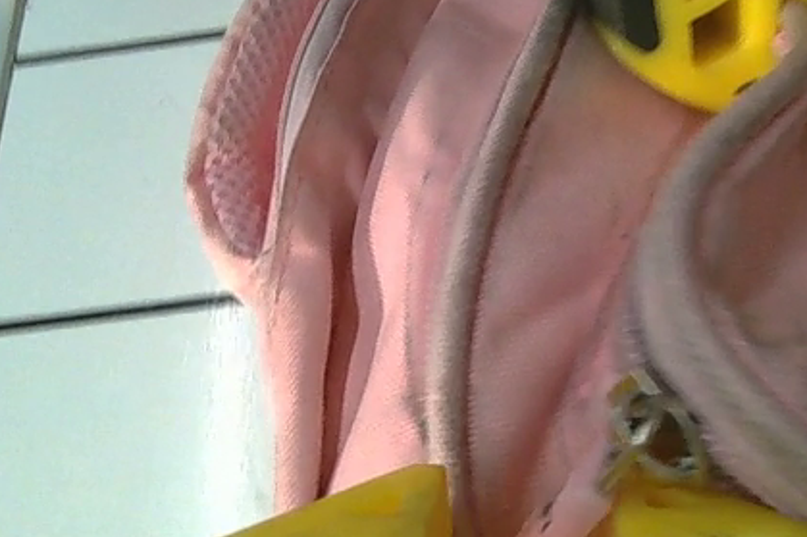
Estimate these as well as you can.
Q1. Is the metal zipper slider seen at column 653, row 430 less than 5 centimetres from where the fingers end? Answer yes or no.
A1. yes

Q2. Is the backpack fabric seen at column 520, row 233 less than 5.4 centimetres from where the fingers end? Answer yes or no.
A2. yes

